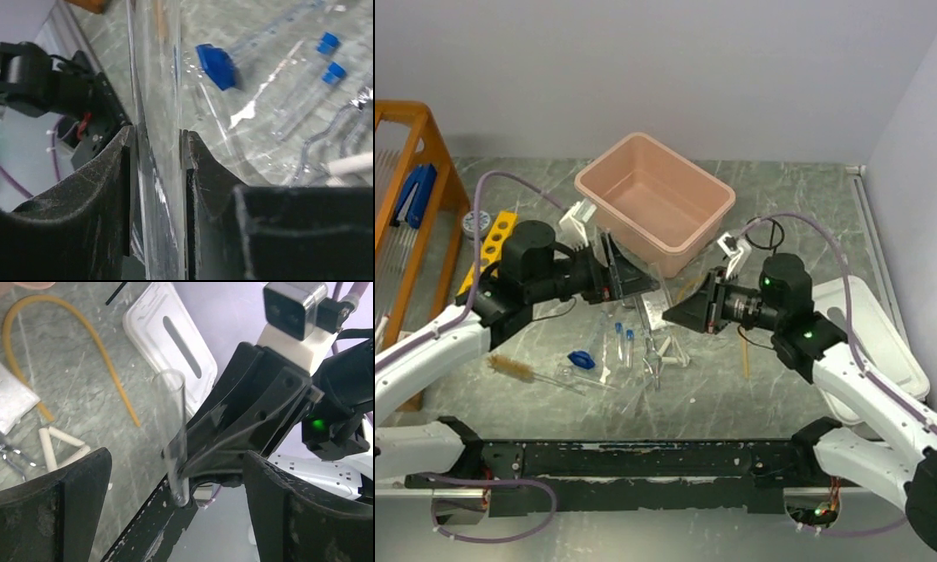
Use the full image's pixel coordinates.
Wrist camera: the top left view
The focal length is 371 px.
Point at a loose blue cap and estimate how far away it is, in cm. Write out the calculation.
Position in the image: (217, 66)
Endpoints: (199, 44), (239, 89)
Span in the image = sqrt((239 - 199)^2 + (89 - 44)^2) = 60 px
True span ≈ 6.3 cm
Depth = focal length * true span / span in the image = 371 * 6.3 / 60 = 39.0 cm
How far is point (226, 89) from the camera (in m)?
0.364
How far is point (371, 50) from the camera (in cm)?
29.4
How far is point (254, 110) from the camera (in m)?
0.359
